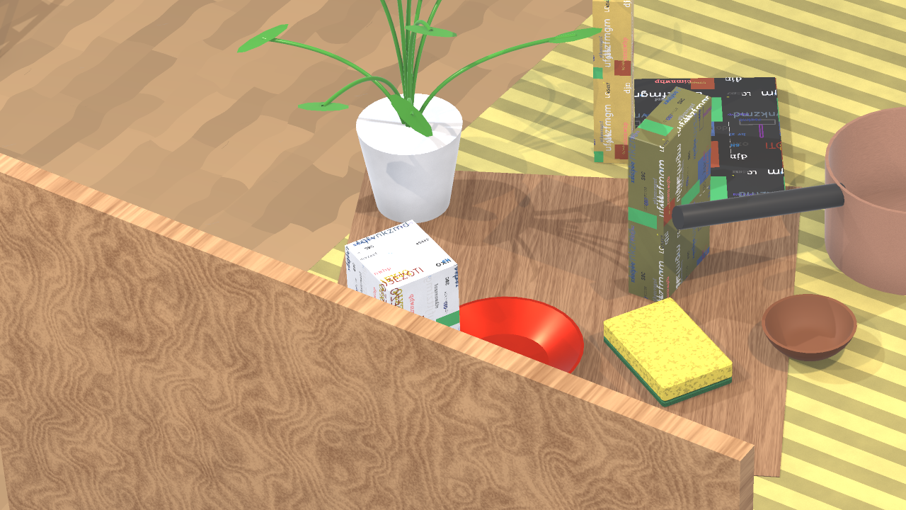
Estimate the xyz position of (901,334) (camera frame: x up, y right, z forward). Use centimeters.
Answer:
(-7.2, 40.6, 312.7)

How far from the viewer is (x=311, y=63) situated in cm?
466.3

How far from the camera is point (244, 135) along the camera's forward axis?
14.876 feet

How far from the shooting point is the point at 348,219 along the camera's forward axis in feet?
14.373

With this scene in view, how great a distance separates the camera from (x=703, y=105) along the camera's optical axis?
311.5 cm

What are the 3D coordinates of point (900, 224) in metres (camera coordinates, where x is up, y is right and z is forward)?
(0.027, 0.404, 3.123)

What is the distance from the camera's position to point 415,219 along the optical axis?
3.280 m

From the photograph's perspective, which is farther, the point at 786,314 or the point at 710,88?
the point at 710,88

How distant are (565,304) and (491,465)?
0.633 metres

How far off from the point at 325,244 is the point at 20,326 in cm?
155.2

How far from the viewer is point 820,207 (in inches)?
123.71

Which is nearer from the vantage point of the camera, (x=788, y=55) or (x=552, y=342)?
(x=552, y=342)

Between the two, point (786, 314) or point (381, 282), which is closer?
point (381, 282)

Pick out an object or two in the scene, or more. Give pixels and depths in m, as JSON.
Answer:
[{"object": "sponge", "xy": [667, 352], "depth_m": 3.078}, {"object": "bowl", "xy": [809, 326], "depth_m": 3.132}]

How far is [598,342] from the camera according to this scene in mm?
3131

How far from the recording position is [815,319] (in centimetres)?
313.3

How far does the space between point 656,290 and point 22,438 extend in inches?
24.65

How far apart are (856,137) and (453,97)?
1.402 meters
